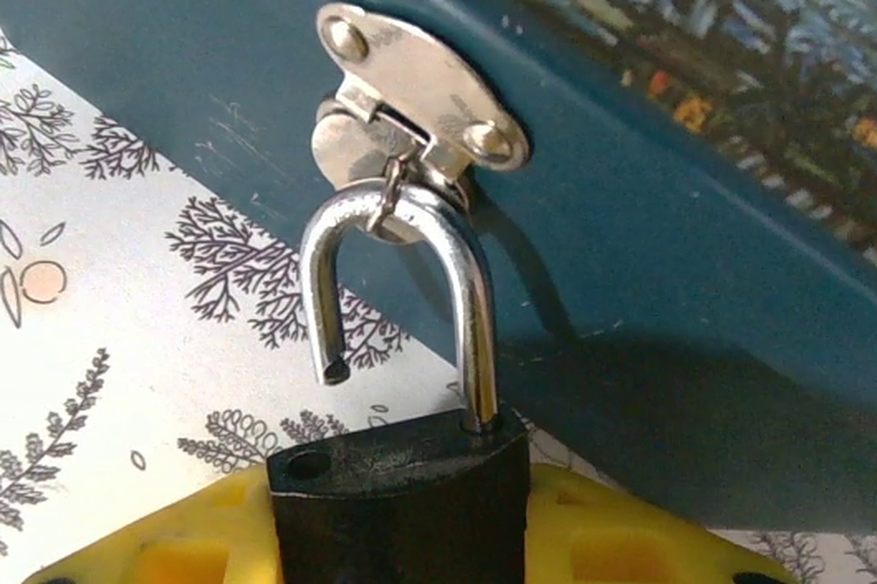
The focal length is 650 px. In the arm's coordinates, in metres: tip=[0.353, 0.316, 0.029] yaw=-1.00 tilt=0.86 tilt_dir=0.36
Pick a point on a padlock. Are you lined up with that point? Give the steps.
Padlock: pixel (401, 515)
Where the gripper would land if lowered vertically: (401, 505)
Offset right in the picture ≈ -0.006 m
Offset up in the picture ≈ -0.001 m
Picture right, in the arm's axes = (cos(yaw), sin(yaw)) = (cos(-1.00), sin(-1.00)) = (0.540, -0.841)
Picture up, in the arm's axes = (-sin(yaw), cos(yaw)) = (0.841, 0.540)
Move = offset right × picture right + offset up × picture up = -0.006 × (0.540, -0.841) + (-0.001) × (0.841, 0.540) = (-0.004, 0.005) m
Goal = tip + move = (0.353, 0.316) + (-0.004, 0.005) = (0.349, 0.321) m
Length of the move = √((-0.004)² + 0.005²) = 0.006 m
Lined up (within 0.02 m)? 0.006 < 0.02, so yes
